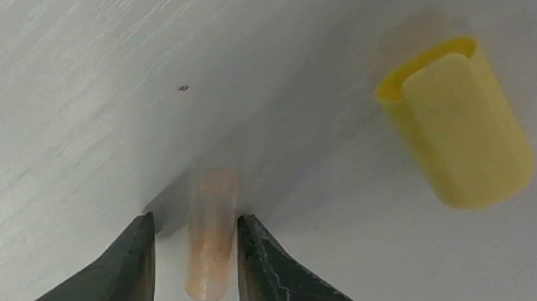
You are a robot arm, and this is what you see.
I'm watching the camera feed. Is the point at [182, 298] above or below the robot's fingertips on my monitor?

below

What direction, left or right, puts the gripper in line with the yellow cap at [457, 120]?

right

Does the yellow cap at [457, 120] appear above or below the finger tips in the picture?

above

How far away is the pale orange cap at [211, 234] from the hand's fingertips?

approximately 0.006 m

